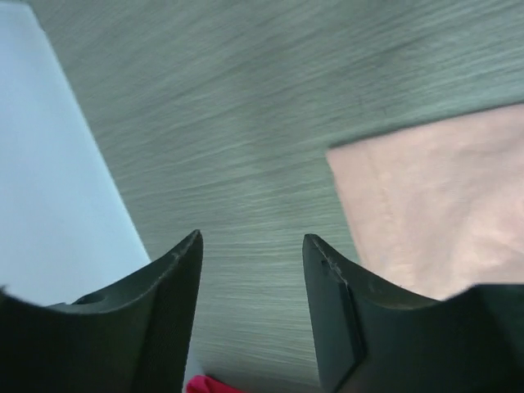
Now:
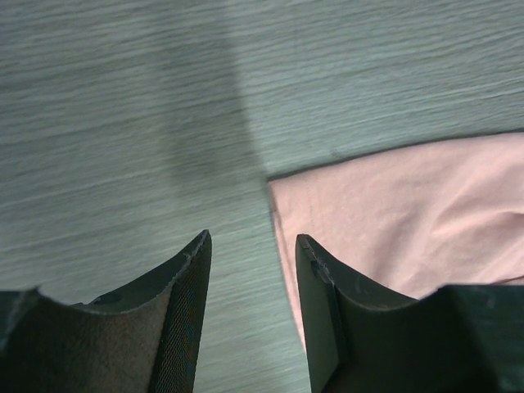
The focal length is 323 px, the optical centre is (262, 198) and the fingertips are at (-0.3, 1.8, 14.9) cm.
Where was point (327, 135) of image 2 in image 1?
[381, 107]
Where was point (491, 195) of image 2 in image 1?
out of view
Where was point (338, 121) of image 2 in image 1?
[390, 94]
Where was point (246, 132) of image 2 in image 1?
[306, 111]
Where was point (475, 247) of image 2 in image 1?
out of view
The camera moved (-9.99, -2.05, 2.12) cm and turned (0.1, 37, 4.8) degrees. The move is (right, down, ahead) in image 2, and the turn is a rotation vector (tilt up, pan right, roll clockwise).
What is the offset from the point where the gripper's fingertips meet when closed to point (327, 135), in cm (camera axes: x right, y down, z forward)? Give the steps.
Same point in image 1: (381, 107)
Lens distortion: small
Without the rotation = (381, 107) rotated by (-0.1, -37, -4.8) degrees = (157, 108)
Parallax in x = 157 - 327 = -170 px
Pixels from centre = 157 - 262 = -105 px
Depth = (focal length * move right - pixels from centre * move ahead) / parallax = (323 * (-9.99) - (-105) * 2.12) / (-170) = (-3226.77 - (-222.6)) / (-170) = -3004.17 / (-170) = 17.7 cm
Right of the camera = (x - centre x) * depth / focal length = (327 - 262) * 17.7 / 323 = 3.6 cm
Down from the camera = (y - centre y) * depth / focal length = (135 - 198) * 17.7 / 323 = -3.5 cm
Offset = (right, down, depth) - fingertips = (3.6, -3.5, 17.7) - (-0.3, 1.8, 14.9) = (3.9, -5.3, 2.8) cm
If I closed now, would that point be between the fingertips? no
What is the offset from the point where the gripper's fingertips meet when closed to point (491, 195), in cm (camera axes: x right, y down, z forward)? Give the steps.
Same point in image 1: out of view, so can't triangulate
Estimated depth: about 21.6 cm
Right of the camera: about 15.5 cm
Down from the camera: about -0.2 cm
Offset = (right, down, depth) - fingertips = (15.5, -0.2, 21.6) - (-0.3, 1.8, 14.9) = (15.8, -2.0, 6.7) cm
If I closed now, would that point be between the fingertips? no
